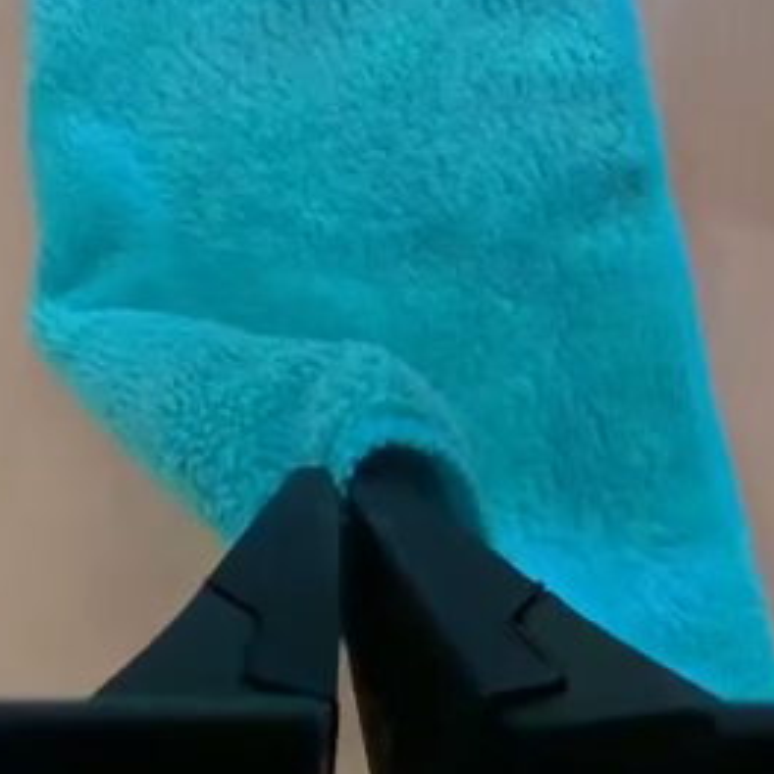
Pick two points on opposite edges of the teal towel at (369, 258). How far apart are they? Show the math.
Real size ≈ 15.0 cm
Edges: (38, 263), (683, 255)
Size in pixels = √((683 - 38)² + (263 - 255)²) = 645 px
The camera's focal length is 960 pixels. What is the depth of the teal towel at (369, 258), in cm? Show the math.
Depth = focal length · real size / size in pixels = 960 · 15.0 / 645 = 22.3 cm
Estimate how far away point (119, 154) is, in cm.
22.8
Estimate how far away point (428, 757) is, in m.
0.072
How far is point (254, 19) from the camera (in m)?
0.233
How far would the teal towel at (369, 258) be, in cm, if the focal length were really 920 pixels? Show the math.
Depth = focal length · real size / size in pixels = 920 · 15.0 / 645 = 21.4 cm
